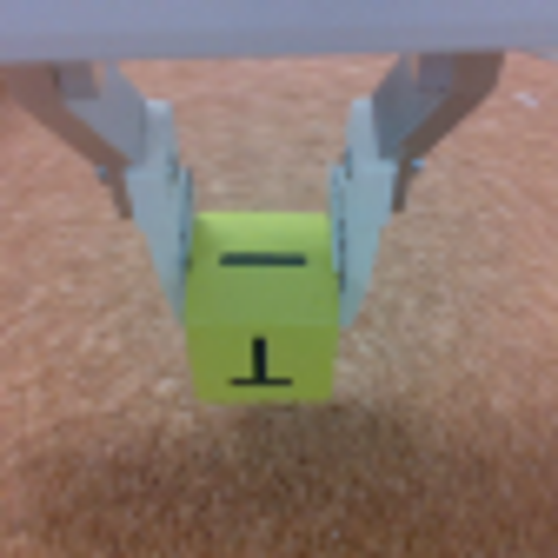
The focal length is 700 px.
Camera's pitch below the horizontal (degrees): 51
